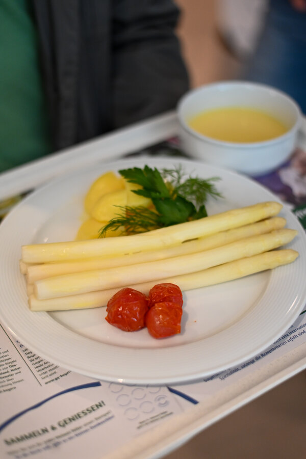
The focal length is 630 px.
Query: What depth does the camera see the bundle of white asparagus at, in cm? Digits only.
Result: 48.8
Query: What depth does the camera see the boiled potato near 94,230 at, in cm? Digits only.
Result: 51.6
Query: What depth does the camera see the white asparagus spear near 179,281 at, in cm? Digits only.
Result: 47.6
Query: What depth does the camera see the roasted cherry tomato near 127,309 at, in cm? Digits only.
Result: 44.3
Query: What depth does the camera see the white bowl near 232,150 at, in cm? Digits only.
Result: 57.1
Query: What depth does the camera see point 133,178 at, in cm? Digits only.
Result: 52.6
Query: Tell me how far into the scene point 179,69 sits, measured from the camera. Answer in cm. Digits only.
Result: 74.3
Query: Which is nearer to us in this shot, point 144,49 or point 187,326?
Result: point 187,326
